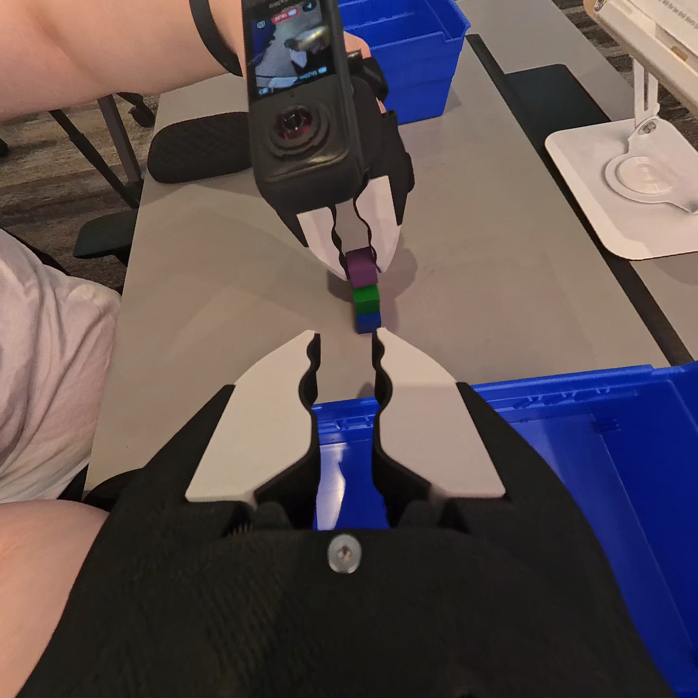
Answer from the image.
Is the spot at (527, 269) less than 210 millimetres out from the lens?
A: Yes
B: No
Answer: B
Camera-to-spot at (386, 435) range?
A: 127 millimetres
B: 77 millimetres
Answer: B
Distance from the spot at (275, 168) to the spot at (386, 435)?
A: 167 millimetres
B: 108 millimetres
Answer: B
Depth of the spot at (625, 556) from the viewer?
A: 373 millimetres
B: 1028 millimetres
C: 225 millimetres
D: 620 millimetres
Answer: C
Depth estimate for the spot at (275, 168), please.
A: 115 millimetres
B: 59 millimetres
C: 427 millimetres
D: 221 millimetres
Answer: A
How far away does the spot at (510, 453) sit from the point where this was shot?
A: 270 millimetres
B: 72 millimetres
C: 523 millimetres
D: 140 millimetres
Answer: B
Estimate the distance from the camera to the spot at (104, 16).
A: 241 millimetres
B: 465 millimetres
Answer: A
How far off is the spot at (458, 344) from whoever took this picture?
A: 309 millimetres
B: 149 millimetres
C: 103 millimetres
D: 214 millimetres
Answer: A
